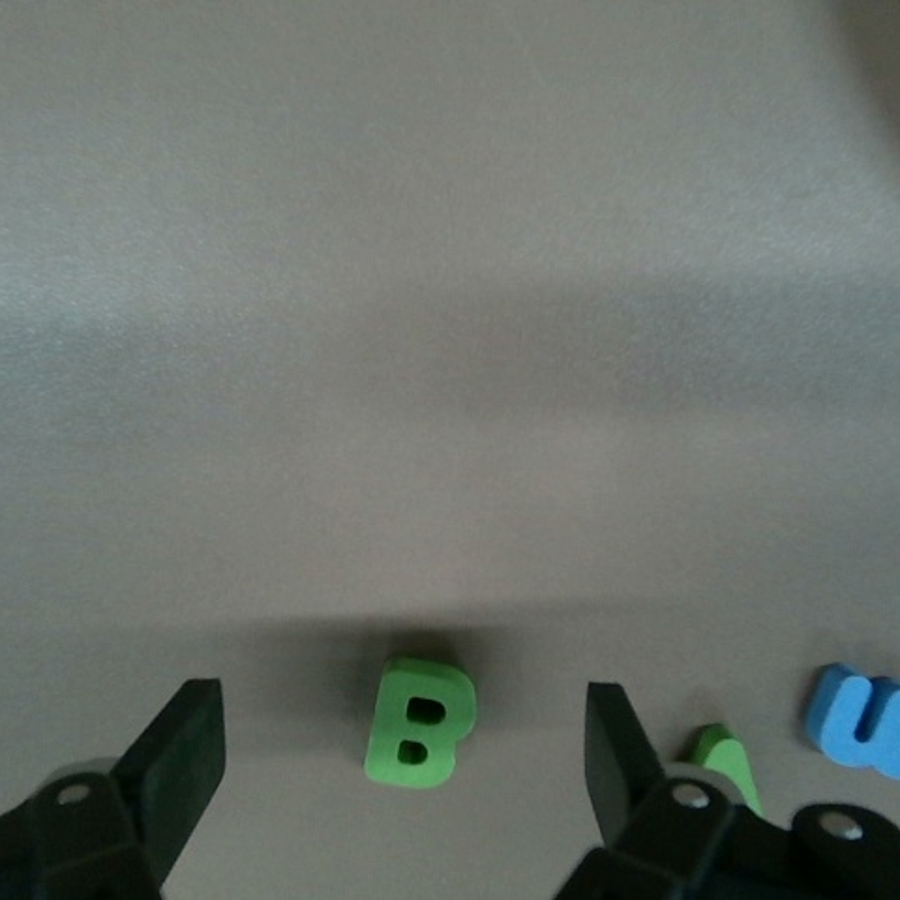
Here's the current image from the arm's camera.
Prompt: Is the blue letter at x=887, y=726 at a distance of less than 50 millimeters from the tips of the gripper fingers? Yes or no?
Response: No

